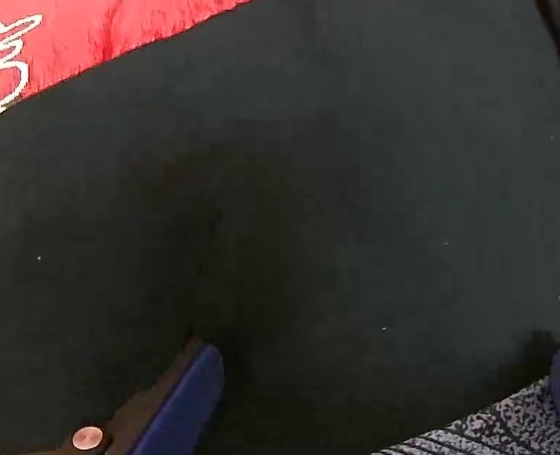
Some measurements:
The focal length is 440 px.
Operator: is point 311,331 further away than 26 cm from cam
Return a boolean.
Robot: false
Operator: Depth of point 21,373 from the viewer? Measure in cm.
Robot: approximately 12.2 cm
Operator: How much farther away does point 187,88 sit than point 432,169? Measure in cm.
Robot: approximately 2.2 cm
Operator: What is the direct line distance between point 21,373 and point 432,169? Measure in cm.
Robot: approximately 14.3 cm
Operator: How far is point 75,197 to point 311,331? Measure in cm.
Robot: approximately 8.5 cm
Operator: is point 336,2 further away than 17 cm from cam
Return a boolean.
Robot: false
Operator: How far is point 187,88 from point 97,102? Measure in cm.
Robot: approximately 3.5 cm
